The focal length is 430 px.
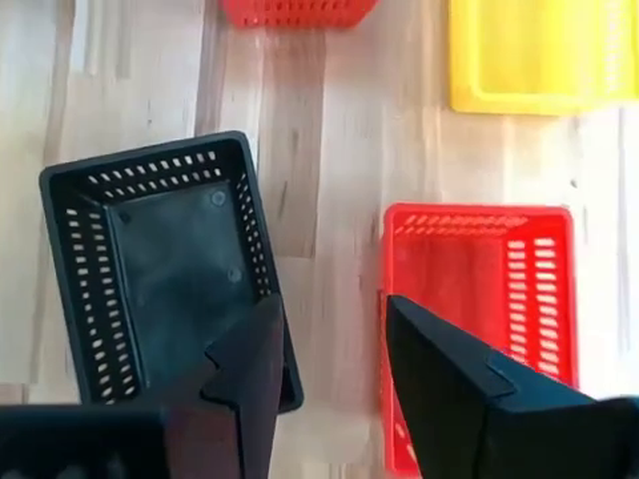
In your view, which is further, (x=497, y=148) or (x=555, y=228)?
(x=497, y=148)

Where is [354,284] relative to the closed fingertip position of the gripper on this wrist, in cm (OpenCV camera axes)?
(1.9, 1.2, 19.1)

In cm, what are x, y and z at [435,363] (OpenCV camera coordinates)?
(2.0, 2.2, 7.7)

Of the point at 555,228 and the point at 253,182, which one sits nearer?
the point at 253,182

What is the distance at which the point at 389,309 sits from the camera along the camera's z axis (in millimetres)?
102

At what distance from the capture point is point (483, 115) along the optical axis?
1.066 ft

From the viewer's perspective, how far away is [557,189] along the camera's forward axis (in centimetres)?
32.8

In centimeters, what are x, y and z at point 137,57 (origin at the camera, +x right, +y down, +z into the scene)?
(-12.7, -12.7, 29.2)

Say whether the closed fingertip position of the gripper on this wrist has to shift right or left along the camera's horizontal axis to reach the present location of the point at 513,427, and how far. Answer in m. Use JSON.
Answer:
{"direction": "right", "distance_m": 0.021}

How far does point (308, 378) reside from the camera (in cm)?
29.1

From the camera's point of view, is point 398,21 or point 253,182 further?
point 398,21

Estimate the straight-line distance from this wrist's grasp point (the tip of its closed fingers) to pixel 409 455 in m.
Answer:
0.187

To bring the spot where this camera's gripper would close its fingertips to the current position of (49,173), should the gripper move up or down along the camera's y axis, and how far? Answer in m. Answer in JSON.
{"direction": "up", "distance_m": 0.054}

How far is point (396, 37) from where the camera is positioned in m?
0.320

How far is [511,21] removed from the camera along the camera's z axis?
333 millimetres

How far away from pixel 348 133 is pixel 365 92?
3.4 cm

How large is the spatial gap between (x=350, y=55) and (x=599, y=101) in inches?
6.66

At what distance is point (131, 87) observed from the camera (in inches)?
11.41

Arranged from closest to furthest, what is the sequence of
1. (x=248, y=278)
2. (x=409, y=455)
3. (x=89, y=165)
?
(x=89, y=165) < (x=409, y=455) < (x=248, y=278)

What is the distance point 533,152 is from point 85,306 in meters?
0.319

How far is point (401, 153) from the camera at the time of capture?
313mm

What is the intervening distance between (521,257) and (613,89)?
12.2 centimetres

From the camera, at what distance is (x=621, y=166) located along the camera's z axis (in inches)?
13.26

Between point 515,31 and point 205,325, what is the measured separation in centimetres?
31.3

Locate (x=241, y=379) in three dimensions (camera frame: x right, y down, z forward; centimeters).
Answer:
(-1.2, 2.1, 6.3)

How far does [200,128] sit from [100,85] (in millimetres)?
74

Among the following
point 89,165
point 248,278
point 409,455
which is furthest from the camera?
point 248,278
